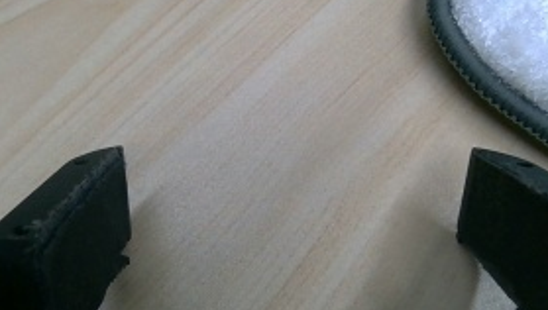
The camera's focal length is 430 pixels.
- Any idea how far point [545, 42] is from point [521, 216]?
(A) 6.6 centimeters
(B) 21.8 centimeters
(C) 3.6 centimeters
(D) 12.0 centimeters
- A
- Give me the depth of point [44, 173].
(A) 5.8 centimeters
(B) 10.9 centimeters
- B
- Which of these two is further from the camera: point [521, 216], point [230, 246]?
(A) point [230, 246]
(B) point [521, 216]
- A
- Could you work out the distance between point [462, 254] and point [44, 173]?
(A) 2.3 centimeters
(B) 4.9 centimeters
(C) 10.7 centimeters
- C
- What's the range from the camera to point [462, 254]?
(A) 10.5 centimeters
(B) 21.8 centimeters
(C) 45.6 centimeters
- A
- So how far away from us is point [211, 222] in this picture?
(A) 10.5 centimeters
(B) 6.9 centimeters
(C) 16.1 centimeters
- A
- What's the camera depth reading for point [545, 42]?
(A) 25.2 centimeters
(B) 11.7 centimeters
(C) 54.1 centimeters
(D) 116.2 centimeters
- B
